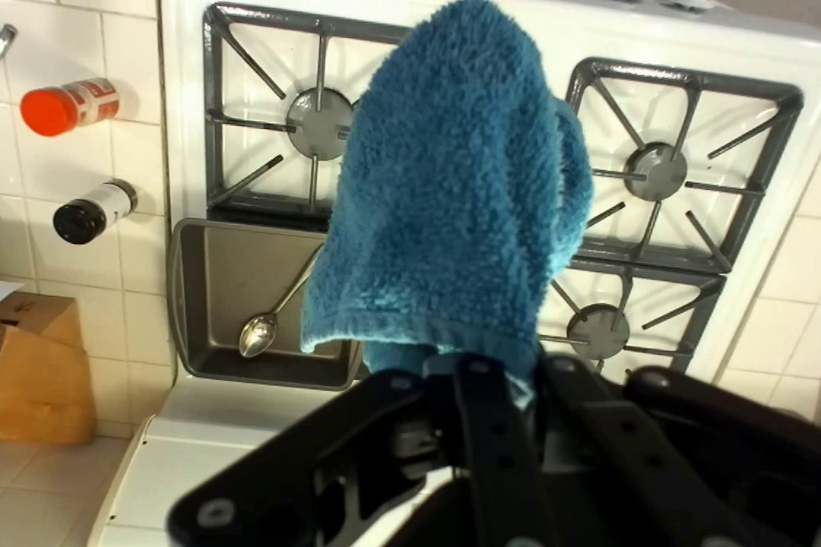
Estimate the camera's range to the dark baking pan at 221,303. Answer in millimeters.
723 millimeters

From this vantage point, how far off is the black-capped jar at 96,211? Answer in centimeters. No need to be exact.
59 centimeters

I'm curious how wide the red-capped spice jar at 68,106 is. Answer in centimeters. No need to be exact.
5 centimeters

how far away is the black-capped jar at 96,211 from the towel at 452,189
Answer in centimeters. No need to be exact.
56 centimeters

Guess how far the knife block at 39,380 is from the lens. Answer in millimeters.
668 millimeters

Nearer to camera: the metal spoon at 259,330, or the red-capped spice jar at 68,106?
The red-capped spice jar

